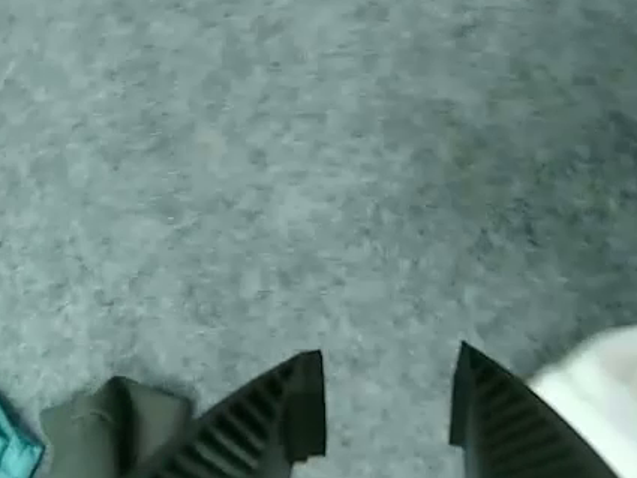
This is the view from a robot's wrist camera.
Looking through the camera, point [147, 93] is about 23 centimeters away.
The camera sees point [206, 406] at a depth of 21 centimeters.
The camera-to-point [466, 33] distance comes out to 19 centimeters.
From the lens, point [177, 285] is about 22 centimeters away.
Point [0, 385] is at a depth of 24 centimeters.
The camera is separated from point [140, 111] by 23 centimeters.
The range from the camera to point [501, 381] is 12 centimeters.
